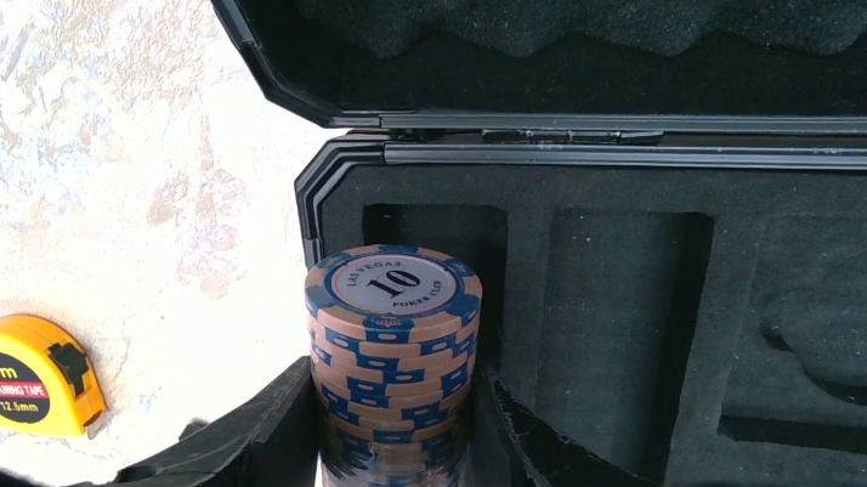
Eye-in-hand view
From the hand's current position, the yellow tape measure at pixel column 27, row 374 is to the left.
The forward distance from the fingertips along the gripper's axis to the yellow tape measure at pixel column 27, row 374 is 4.5 cm.
